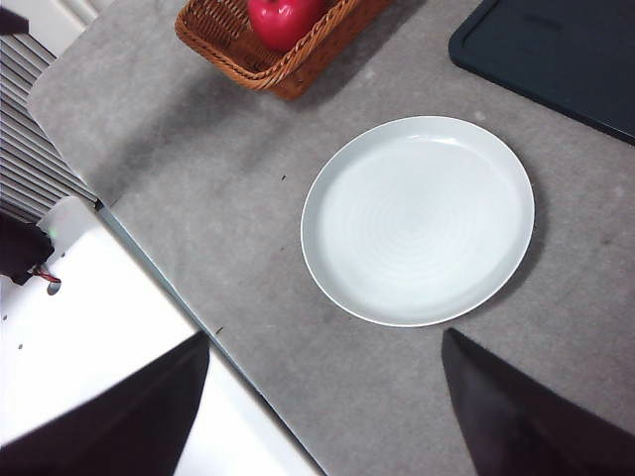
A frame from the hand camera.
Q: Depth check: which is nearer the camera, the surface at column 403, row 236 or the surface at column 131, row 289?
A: The surface at column 403, row 236
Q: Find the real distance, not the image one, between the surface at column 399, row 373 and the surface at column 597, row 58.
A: About 301 millimeters
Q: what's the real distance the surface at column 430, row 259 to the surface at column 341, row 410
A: About 134 millimeters
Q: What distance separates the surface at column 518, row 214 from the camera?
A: About 338 millimeters
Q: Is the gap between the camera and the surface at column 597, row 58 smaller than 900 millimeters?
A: Yes
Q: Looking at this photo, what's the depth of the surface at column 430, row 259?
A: About 354 millimeters
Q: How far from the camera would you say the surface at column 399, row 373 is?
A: About 332 millimeters
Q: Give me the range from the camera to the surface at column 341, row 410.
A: About 337 millimeters
